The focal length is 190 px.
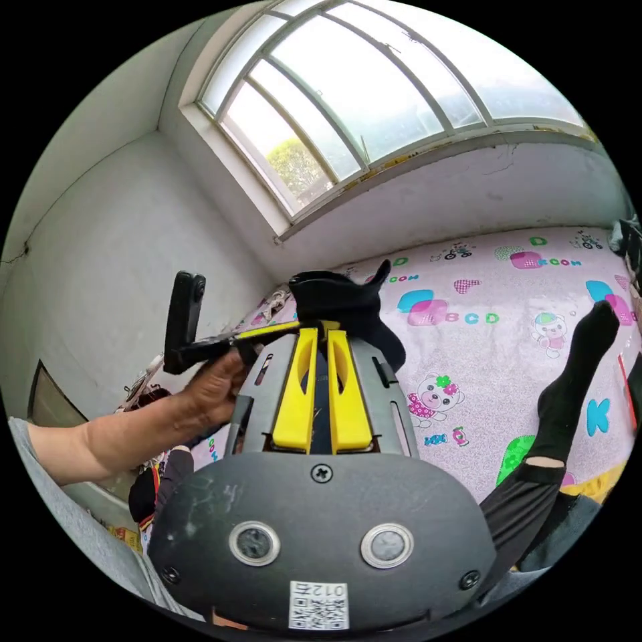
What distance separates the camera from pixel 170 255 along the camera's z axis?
7.015ft

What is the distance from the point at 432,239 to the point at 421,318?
936mm

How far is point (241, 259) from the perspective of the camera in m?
2.936

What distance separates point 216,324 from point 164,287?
3.205 ft

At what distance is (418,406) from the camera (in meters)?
0.582

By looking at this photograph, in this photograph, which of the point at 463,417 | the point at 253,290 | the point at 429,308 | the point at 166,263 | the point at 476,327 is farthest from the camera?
the point at 253,290

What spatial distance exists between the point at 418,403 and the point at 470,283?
2.400 feet

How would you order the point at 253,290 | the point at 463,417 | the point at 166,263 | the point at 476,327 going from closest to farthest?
the point at 463,417
the point at 476,327
the point at 166,263
the point at 253,290

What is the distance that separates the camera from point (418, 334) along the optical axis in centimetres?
81.8

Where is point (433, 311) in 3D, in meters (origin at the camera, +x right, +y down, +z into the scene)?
(0.583, -0.080, 0.860)

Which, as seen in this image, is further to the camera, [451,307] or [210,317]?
[210,317]

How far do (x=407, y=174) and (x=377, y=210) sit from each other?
0.420 meters

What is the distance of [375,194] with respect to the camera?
1294 millimetres

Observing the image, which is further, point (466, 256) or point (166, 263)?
point (166, 263)

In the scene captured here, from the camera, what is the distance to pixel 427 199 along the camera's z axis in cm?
109.3

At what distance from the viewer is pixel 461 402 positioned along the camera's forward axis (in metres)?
0.491

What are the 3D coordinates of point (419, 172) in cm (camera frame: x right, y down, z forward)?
(72.2, -110.2, 96.2)

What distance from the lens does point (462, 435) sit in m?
0.418

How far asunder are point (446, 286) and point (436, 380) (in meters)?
0.604

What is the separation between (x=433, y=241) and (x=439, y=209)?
28.8 cm

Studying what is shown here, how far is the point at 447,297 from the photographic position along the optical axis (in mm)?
860

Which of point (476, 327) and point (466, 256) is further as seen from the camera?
point (466, 256)

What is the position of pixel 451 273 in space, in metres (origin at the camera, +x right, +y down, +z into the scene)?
(0.815, -0.327, 0.969)
